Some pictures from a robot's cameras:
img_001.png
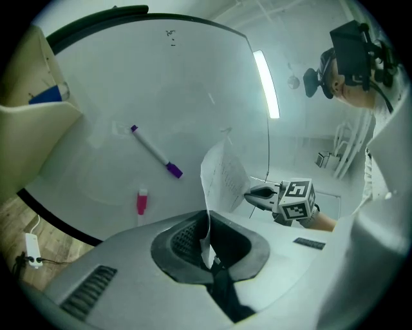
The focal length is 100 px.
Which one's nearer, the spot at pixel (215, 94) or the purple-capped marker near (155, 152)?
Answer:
The purple-capped marker near (155, 152)
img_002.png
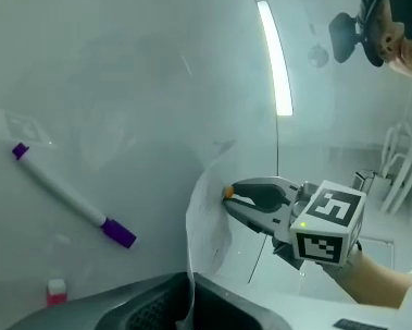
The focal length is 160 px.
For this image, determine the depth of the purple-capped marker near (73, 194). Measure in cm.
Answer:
Approx. 8.7 centimeters
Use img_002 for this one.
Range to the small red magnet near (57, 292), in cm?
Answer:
Approx. 6.5 centimeters
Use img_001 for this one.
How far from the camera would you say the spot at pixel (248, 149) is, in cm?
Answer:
Approx. 42.4 centimeters
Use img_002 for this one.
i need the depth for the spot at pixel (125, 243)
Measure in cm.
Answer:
Approx. 11.7 centimeters
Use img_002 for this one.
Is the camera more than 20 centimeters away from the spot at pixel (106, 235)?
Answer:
No
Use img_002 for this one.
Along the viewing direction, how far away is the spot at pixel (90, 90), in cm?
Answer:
Approx. 9.6 centimeters
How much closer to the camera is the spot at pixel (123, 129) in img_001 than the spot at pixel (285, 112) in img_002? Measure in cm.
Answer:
181.4 centimeters
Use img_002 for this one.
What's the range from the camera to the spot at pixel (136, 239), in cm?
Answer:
Approx. 13.3 centimeters
